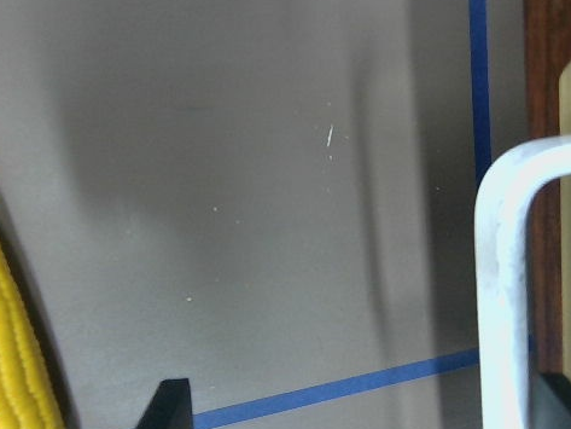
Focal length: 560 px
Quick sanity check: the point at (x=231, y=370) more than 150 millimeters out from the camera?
yes

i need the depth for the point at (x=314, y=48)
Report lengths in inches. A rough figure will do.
Its depth is about 11 inches.

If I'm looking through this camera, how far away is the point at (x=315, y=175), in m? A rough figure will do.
Roughly 0.29 meters from the viewpoint.

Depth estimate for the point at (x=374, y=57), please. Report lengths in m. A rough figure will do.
It's about 0.28 meters away.

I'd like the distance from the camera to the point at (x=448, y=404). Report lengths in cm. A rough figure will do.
33 centimeters from the camera.

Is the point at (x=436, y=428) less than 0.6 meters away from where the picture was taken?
yes

